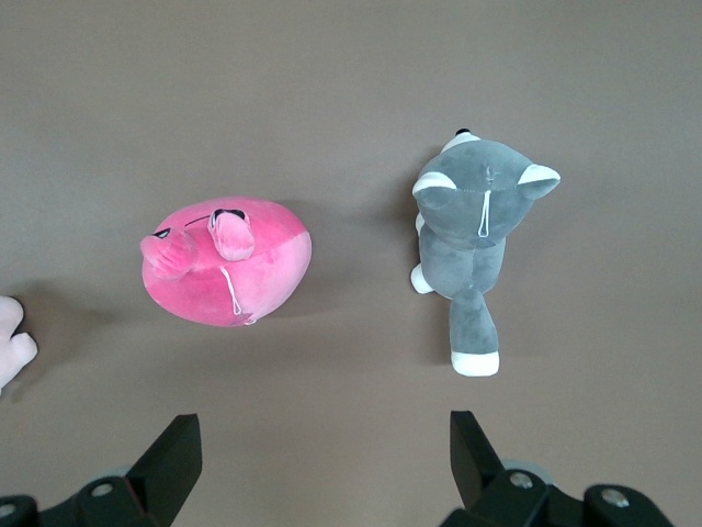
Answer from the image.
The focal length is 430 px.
How far off is the point at (245, 180) from whoever took this picture? Reply in plain English.
Answer: The depth at the point at (245, 180) is 55.3 centimeters.
Give me the depth of the piglet plush located at (12, 351). Reply in plain English.
Answer: From the lens, the piglet plush located at (12, 351) is about 54.2 centimeters away.
Estimate the distance that separates the table located at (351, 99) and the piglet plush located at (12, 351). Reply in plain English.
Answer: The direct distance between the table located at (351, 99) and the piglet plush located at (12, 351) works out to 54.4 centimeters.
Camera distance of the point at (582, 146)? Reply in plain English.
Answer: Relative to the camera, the point at (582, 146) sits at a depth of 54.8 centimeters.
Range to the table located at (351, 99)? Reply in plain English.
Answer: From the viewpoint of this photo, the table located at (351, 99) is 54.2 centimeters away.
What depth would a depth sensor at the camera report for the point at (244, 237)? Reply in plain English.
Answer: The distance between the lens and the point at (244, 237) is 37.3 centimeters.
Determine whether the point at (678, 165) or the point at (274, 289) is closer to the camera. Reply in plain English.
Answer: In the depth comparison of the point at (678, 165) and the point at (274, 289), the closer one is the point at (274, 289).
